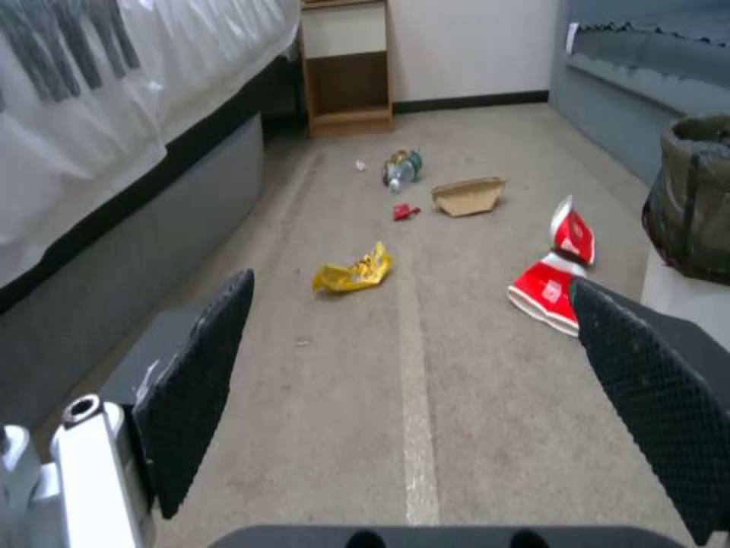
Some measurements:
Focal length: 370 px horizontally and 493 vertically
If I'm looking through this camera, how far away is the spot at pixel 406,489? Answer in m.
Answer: about 0.451 m
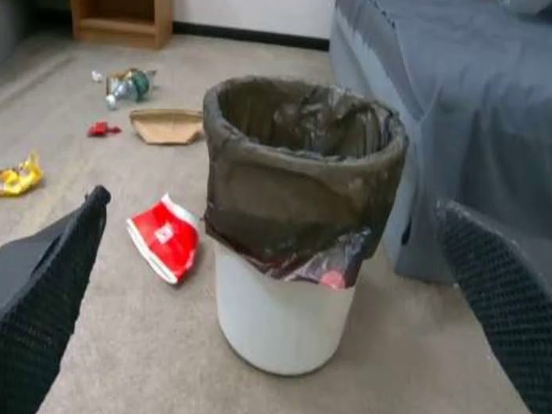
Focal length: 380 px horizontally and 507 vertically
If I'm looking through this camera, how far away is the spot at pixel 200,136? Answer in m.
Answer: about 1.080 m
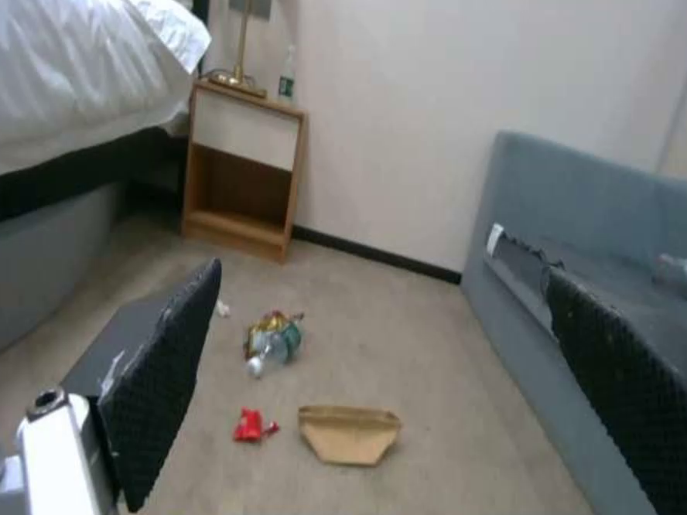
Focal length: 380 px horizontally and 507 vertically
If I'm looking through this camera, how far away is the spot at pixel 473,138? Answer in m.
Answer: about 1.622 m
